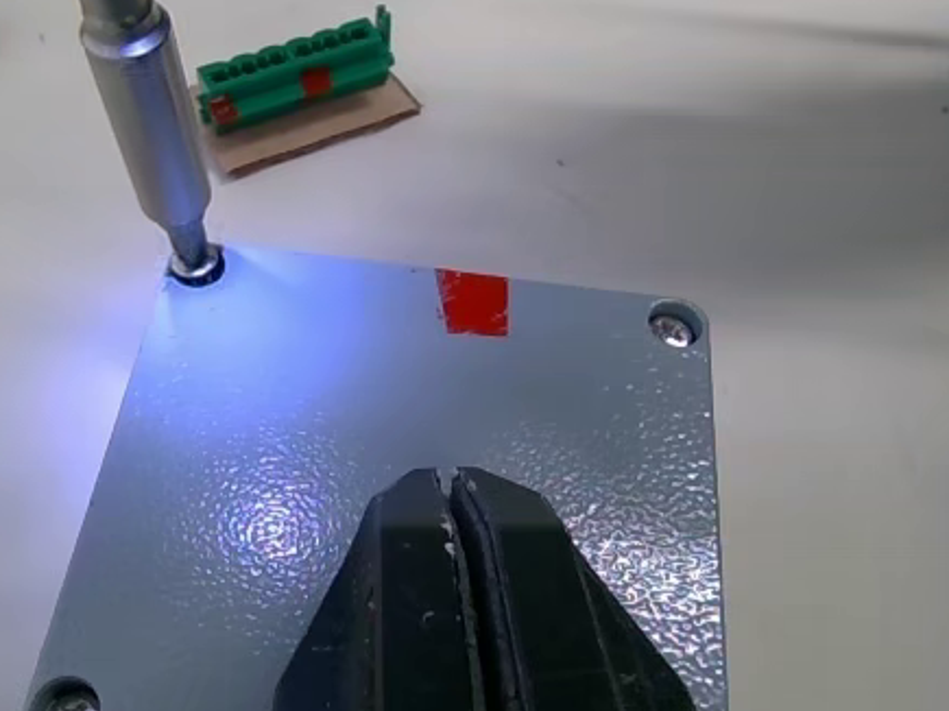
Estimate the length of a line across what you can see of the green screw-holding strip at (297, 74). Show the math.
Real size ≈ 1.4 cm
Opposite edges: (287, 42), (307, 102)
Size in the image = sqrt((307 - 287)^2 + (102 - 42)^2) = 63 px
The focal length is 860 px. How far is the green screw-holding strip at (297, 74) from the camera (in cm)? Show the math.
Distance = focal length * real size / size in the image = 860 * 1.4 / 63 = 19.1 cm
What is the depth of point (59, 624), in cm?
9.5
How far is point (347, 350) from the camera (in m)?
0.114
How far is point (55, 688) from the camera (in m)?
0.094
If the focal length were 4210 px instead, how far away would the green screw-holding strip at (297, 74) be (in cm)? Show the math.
Distance = focal length * real size / size in the image = 4210 * 1.4 / 63 = 93.6 cm
